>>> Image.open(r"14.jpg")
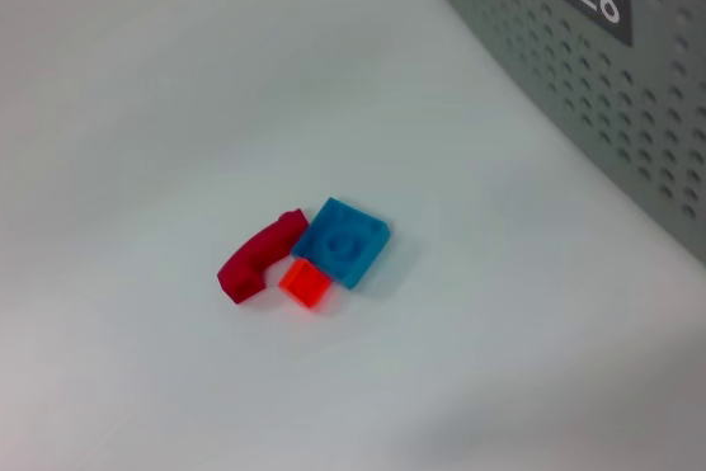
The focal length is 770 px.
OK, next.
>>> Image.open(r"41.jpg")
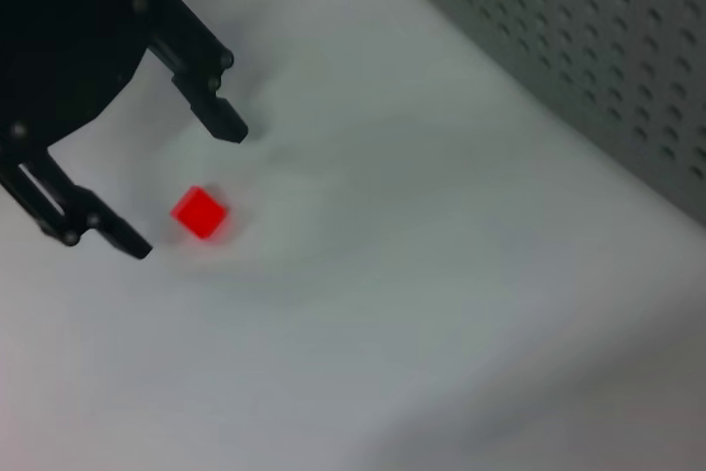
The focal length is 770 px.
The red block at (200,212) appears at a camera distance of 31.3 cm.
